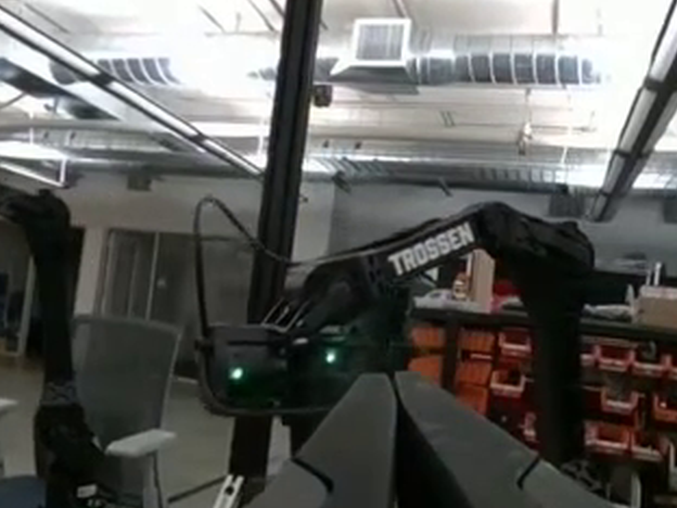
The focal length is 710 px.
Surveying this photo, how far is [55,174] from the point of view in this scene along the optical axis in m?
5.288

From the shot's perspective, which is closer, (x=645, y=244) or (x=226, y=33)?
(x=226, y=33)

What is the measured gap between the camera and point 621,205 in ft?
16.095

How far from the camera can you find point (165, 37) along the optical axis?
421.0 centimetres

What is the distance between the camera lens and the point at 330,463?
0.072 metres

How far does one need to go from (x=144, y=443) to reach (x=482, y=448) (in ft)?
6.826

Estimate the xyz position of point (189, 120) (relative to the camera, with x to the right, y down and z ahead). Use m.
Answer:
(-1.092, -0.972, 5.133)

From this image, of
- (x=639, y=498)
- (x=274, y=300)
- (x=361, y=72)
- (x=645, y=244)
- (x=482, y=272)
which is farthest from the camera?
(x=645, y=244)

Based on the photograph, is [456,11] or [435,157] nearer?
[456,11]

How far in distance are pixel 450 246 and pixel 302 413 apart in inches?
8.33

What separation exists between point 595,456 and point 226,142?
147.72 inches

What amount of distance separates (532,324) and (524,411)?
1859mm

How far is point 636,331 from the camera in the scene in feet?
7.350

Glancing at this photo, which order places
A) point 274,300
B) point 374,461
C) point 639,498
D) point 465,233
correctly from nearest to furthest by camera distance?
point 374,461 < point 465,233 < point 274,300 < point 639,498

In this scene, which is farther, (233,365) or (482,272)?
(482,272)

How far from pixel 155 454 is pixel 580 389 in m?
1.607

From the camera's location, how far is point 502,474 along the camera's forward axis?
70 mm

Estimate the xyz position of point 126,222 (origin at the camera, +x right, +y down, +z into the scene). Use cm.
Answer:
(-158.8, -23.3, 521.4)

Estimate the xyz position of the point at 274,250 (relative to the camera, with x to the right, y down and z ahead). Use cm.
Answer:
(-7.4, -0.3, 80.3)

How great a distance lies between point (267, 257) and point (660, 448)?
184.5cm

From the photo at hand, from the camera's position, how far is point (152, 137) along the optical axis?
208.16 inches

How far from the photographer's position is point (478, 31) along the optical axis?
3756 millimetres

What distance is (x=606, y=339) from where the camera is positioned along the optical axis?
7.477ft
